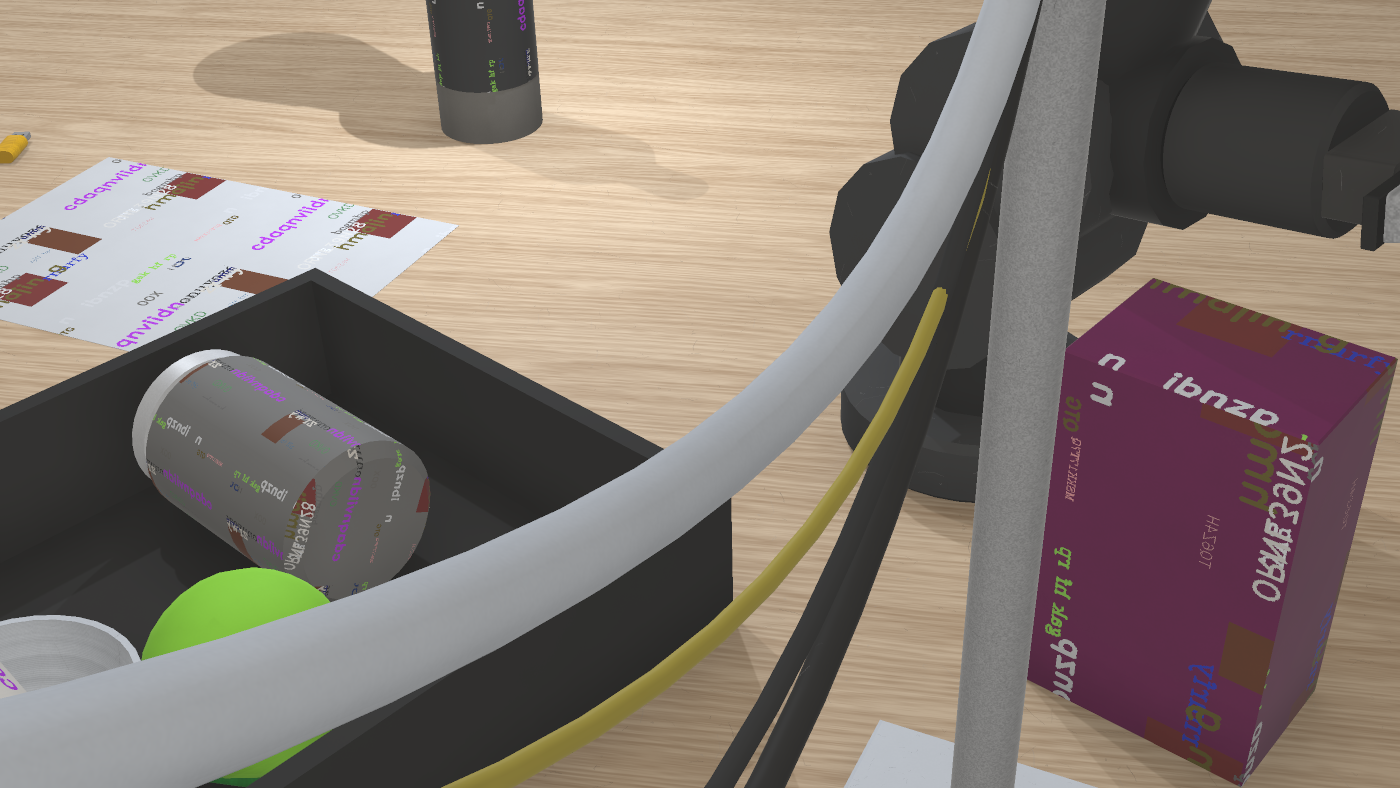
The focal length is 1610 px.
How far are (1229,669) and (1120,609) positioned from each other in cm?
4.7

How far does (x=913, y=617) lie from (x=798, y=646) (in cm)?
41.8

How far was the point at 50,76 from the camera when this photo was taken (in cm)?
130.9

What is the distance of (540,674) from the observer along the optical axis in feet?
2.106

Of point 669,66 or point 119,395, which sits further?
point 669,66

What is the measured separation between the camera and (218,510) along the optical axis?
730 millimetres

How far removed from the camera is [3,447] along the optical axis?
756 millimetres

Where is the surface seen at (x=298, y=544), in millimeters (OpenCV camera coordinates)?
(-174, 65, 699)

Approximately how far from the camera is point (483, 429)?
31.46 inches

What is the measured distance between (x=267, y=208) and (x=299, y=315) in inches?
10.44

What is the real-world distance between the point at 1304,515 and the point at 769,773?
1.034 feet

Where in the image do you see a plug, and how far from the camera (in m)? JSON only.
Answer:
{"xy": [13, 146], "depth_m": 1.171}

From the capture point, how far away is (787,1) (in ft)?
4.634

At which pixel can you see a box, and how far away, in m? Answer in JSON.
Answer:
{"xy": [1201, 520], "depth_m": 0.597}

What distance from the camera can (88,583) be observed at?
2.501 feet

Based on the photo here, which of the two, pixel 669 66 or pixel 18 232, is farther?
pixel 669 66

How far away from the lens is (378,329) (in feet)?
2.719

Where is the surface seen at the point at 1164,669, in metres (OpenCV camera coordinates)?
(0.185, 0.110, 0.641)

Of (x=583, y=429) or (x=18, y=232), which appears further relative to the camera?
(x=18, y=232)
